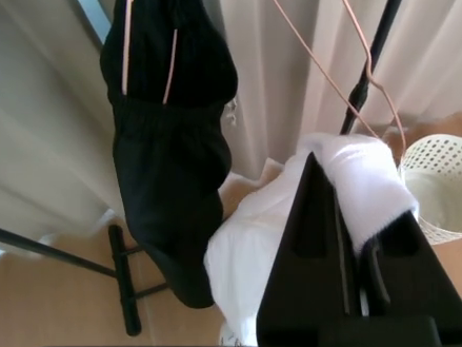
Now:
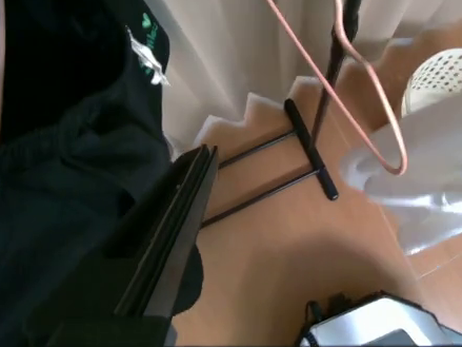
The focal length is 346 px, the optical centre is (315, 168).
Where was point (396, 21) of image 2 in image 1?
[396, 107]
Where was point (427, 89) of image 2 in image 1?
[419, 168]
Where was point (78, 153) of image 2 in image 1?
[204, 134]
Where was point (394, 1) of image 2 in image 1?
[393, 94]
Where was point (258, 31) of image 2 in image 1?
[289, 102]
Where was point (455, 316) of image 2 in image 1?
out of view
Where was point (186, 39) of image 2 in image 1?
[240, 99]
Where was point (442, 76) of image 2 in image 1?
[432, 158]
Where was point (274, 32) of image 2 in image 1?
[301, 104]
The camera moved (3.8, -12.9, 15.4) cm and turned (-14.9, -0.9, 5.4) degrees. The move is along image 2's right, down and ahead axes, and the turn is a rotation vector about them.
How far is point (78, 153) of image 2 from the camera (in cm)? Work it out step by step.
Same point in image 1: (204, 134)
Lens distortion: small
Without the rotation = (204, 134) rotated by (14.9, 0.9, -5.4) degrees = (196, 50)
Parallax in x = 196 - 78 = 118 px
Pixels from centre = 196 - 315 = -119 px
Depth = (focal length * move right - pixels from centre * move ahead) / parallax = (346 * 3.8 - (-119) * 15.4) / 118 = (1314.8 - (-1832.6)) / 118 = 3147.4 / 118 = 26.7 cm
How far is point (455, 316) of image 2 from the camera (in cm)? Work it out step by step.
Same point in image 1: out of view, so can't triangulate
Depth ≈ 117.5 cm
